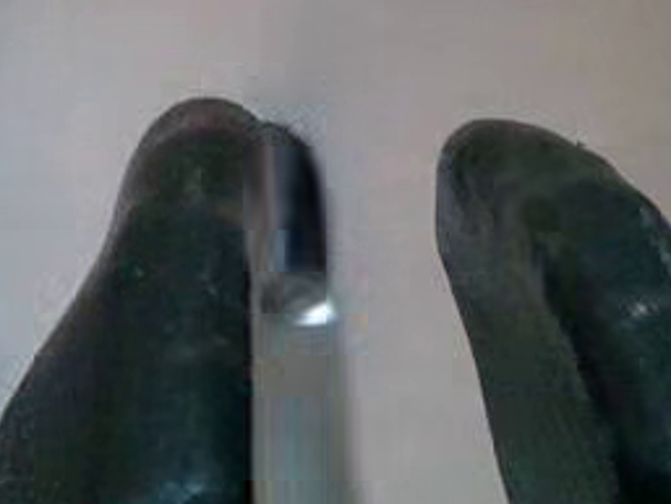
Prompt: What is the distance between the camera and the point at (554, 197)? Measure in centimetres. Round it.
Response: 8 centimetres

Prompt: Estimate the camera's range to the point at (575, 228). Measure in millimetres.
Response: 75 millimetres

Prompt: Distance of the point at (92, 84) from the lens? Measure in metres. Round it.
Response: 0.63 metres

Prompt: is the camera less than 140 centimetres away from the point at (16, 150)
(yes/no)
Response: Yes

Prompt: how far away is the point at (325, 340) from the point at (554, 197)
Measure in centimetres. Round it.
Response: 57 centimetres

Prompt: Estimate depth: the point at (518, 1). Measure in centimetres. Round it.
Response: 62 centimetres

